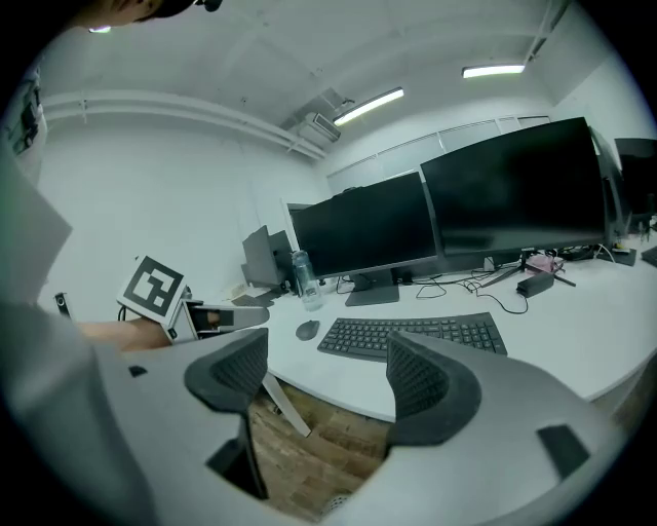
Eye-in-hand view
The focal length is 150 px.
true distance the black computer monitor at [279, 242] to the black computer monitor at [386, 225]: 0.964 meters
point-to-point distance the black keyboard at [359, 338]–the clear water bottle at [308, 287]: 0.318 meters
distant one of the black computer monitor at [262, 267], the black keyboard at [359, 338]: The black computer monitor
